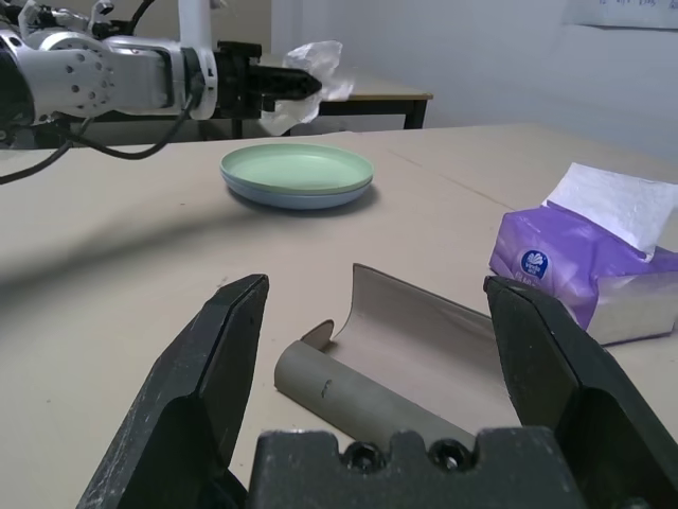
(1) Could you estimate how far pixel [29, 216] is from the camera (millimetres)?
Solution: About 399 millimetres.
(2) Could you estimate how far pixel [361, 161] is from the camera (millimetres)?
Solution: About 577 millimetres.
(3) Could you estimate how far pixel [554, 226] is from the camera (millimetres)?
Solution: About 354 millimetres.
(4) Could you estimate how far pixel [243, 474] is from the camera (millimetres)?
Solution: About 202 millimetres.
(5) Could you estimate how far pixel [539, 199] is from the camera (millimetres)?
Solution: About 606 millimetres.
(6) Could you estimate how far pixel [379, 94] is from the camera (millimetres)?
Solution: About 1369 millimetres.
